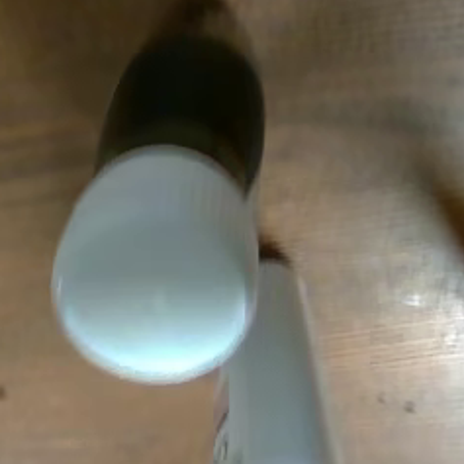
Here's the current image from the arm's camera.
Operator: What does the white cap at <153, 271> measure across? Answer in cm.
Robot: Around 2.9 centimetres.
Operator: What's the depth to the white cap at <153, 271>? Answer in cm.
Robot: Around 8.8 centimetres.
